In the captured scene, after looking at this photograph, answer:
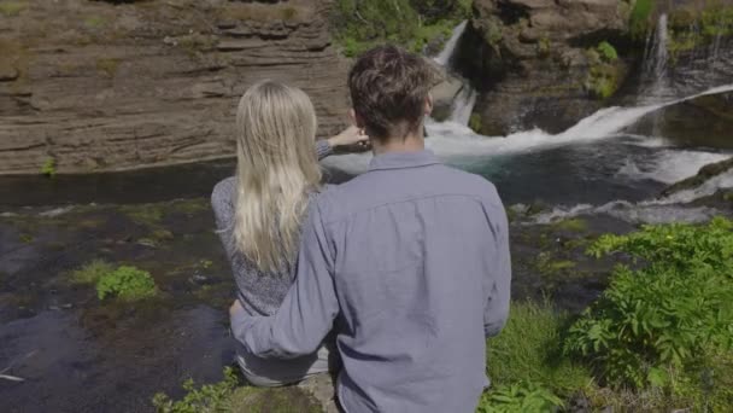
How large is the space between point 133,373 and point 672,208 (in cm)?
935

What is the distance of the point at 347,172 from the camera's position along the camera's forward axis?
17.0m

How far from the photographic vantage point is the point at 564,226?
1094 centimetres

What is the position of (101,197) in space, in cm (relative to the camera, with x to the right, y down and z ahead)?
(-591, -20, 1502)

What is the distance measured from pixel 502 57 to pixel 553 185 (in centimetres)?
782

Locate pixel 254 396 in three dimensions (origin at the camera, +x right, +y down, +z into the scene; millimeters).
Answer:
(-510, 868, 3072)

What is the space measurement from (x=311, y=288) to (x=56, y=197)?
1421 centimetres

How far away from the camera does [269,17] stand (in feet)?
63.5

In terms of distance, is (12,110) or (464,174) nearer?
(464,174)

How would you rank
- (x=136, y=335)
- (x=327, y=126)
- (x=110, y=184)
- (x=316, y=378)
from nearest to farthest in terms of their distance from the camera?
1. (x=316, y=378)
2. (x=136, y=335)
3. (x=110, y=184)
4. (x=327, y=126)

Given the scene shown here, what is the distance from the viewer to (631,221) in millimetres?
11203

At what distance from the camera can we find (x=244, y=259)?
2896 mm

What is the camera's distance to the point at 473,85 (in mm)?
23203

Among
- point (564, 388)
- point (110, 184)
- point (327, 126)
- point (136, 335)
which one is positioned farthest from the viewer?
point (327, 126)

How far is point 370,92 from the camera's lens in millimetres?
2281

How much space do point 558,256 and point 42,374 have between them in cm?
656

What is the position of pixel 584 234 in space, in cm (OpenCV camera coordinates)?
(338, 44, 1045)

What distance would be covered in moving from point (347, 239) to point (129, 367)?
5.20 meters

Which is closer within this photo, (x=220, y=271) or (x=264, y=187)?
(x=264, y=187)

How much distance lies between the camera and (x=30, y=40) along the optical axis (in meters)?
16.8

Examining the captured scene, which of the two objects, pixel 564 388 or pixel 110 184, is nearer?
pixel 564 388

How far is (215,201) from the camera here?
2965 mm

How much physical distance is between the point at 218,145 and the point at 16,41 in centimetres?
553
